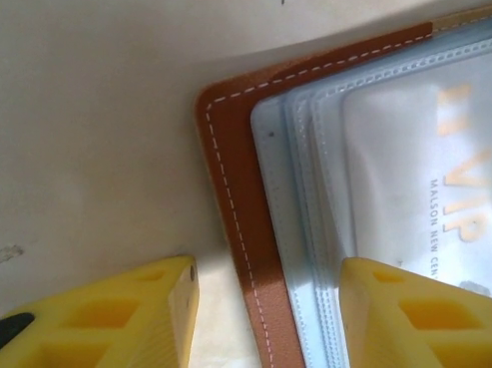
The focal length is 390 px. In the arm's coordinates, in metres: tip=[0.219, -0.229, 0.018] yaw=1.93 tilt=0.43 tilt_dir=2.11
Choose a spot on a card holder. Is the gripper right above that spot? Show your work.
Card holder: at (236, 179)
Going straight down, the gripper lands at: (270, 275)
Error right in the image ≈ -0.008 m
Error up in the image ≈ 0.028 m
Image right, in the arm's axes = (cos(yaw), sin(yaw)) = (cos(1.93), sin(1.93)) = (-0.352, 0.936)
Image up, in the arm's axes = (-sin(yaw), cos(yaw)) = (-0.936, -0.352)
Move = error right · image right + error up · image up = -0.008 · (-0.352, 0.936) + 0.028 · (-0.936, -0.352) = (-0.023, -0.017) m
Goal = tip + move = (0.219, -0.229) + (-0.023, -0.017) = (0.196, -0.246) m
Distance to move = √((-0.023)² + (-0.017)²) = 0.029 m
Lined up (within 0.02 m)? 0.029 ≥ 0.02, so no
